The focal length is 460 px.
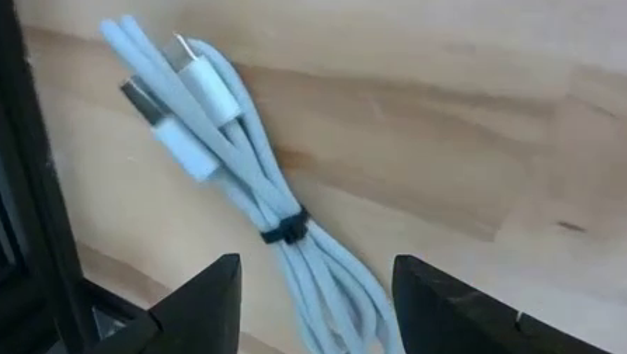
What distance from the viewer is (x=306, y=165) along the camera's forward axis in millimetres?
110

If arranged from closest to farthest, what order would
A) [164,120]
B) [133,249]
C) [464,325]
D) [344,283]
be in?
[464,325]
[164,120]
[344,283]
[133,249]

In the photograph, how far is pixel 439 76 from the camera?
0.09 m

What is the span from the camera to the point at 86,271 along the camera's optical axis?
0.19 meters

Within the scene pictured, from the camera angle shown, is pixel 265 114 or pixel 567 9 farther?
pixel 265 114

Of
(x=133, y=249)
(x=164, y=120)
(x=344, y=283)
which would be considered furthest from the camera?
(x=133, y=249)

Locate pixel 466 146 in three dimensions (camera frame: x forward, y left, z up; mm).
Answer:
(93, -30, 6)

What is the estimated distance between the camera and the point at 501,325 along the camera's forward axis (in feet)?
0.23

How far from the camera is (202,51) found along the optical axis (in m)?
0.10

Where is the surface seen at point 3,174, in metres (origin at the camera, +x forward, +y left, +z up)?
(0.149, 0.108, 0.001)

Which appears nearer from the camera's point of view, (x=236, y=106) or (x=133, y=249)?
(x=236, y=106)

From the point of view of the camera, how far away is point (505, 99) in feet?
0.28

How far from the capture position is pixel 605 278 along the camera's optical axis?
0.312ft

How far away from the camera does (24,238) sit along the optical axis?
6.51 inches

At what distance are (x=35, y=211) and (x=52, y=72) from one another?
0.06 meters

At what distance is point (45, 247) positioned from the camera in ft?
0.57

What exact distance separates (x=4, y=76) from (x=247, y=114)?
3.65 inches

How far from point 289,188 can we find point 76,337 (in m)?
0.15

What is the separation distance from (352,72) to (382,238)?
0.04 m

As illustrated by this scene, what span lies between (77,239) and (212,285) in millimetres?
122

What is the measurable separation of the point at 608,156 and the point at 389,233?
47mm

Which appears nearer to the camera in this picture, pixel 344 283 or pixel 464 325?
pixel 464 325

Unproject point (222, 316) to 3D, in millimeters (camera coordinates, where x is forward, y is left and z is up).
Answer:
(80, 17, -25)
